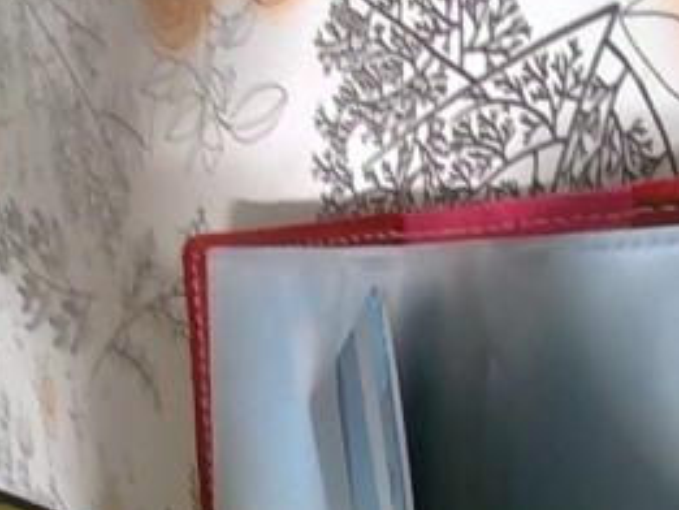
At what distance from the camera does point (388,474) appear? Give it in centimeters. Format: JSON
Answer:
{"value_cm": 11.5}
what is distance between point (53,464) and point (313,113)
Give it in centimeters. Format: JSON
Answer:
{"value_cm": 17.2}
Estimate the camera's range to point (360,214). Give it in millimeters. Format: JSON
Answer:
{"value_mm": 148}
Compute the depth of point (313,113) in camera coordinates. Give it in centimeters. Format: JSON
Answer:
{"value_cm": 16.0}
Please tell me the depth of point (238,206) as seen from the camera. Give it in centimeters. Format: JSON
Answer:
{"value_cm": 18.3}
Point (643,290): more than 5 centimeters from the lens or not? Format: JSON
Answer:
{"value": true}
